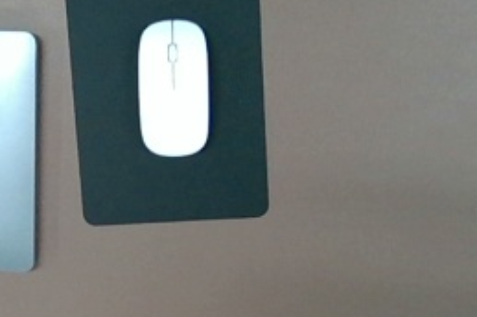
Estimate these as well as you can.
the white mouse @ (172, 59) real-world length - 11.5 centimeters
